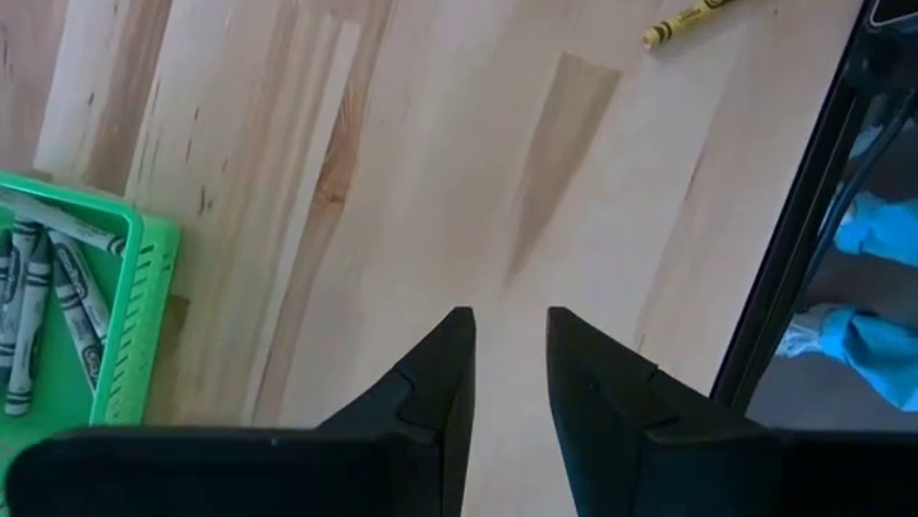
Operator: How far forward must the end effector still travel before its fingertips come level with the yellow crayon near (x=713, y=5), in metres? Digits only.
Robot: 0.159
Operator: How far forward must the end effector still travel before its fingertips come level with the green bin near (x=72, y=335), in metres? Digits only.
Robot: 0.109
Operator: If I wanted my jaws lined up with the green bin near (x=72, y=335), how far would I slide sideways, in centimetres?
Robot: left by 20.3
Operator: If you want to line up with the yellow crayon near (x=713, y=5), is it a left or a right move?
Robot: right
